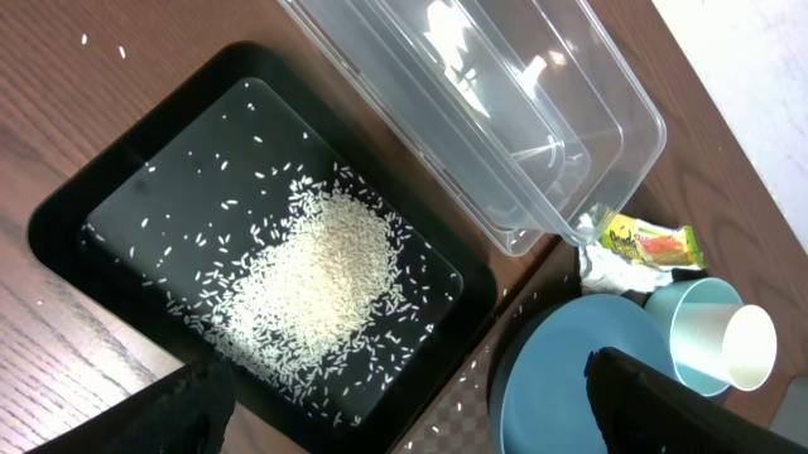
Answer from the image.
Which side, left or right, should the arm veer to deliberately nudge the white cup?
Right
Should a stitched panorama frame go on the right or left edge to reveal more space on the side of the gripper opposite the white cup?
Left
